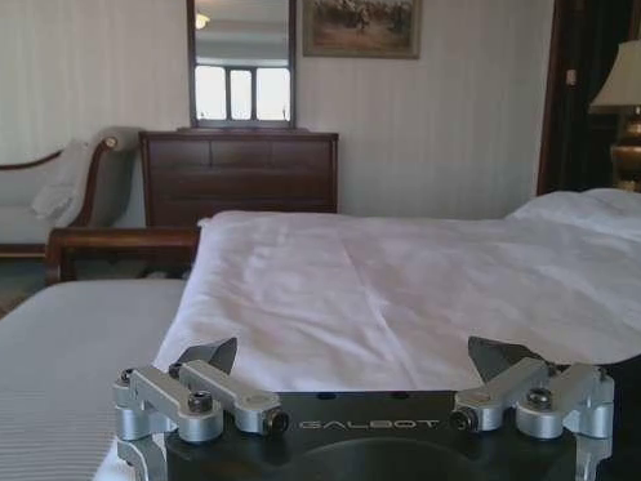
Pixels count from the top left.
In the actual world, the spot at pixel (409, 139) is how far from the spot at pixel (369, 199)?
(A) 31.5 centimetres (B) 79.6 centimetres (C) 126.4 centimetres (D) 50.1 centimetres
D
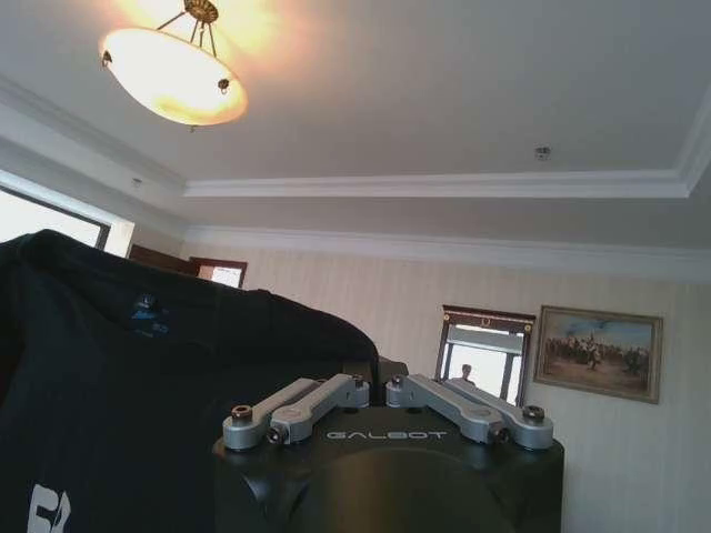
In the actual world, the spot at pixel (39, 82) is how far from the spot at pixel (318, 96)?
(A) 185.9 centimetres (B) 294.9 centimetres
A
